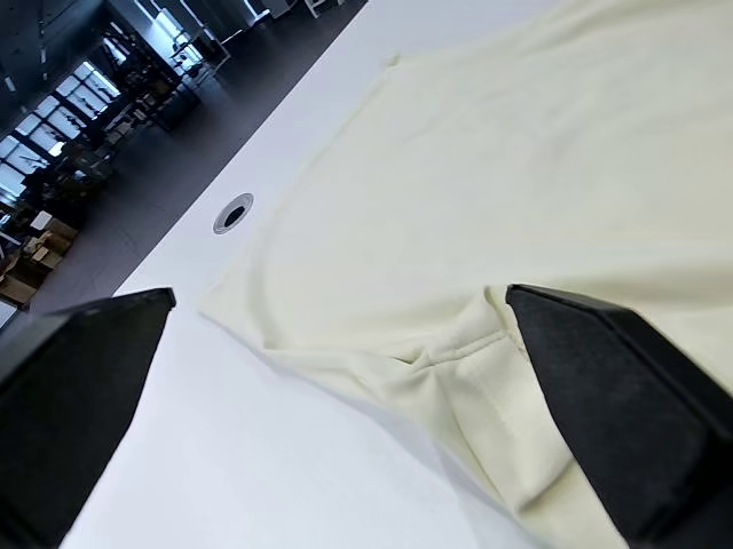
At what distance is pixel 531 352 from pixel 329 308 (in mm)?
173

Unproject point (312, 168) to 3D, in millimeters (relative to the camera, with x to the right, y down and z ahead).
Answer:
(-67, -152, 433)

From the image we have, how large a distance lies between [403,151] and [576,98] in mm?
141

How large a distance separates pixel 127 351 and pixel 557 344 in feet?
0.318

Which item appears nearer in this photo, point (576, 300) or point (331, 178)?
point (576, 300)

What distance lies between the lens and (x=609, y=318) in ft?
0.205

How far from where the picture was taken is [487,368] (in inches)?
5.91

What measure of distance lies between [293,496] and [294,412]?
4.5 centimetres

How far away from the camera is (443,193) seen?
0.827 feet

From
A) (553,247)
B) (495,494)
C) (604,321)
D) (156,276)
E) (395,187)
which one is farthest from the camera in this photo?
(156,276)

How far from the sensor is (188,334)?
0.347 metres

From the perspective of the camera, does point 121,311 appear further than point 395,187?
No

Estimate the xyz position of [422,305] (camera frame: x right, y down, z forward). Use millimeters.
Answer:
(32, 9, 197)

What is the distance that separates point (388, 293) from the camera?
221 millimetres

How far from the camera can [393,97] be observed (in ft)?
1.366

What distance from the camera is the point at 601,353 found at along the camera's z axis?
0.063 metres

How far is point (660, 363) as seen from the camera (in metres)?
0.053

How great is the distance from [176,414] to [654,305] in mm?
306

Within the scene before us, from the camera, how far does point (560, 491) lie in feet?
0.373

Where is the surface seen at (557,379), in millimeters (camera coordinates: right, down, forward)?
(43, 20, 78)

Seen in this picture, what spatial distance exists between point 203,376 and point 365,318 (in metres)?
0.157

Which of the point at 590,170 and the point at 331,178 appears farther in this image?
the point at 331,178

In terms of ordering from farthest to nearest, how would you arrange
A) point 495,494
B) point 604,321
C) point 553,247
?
1. point 553,247
2. point 495,494
3. point 604,321
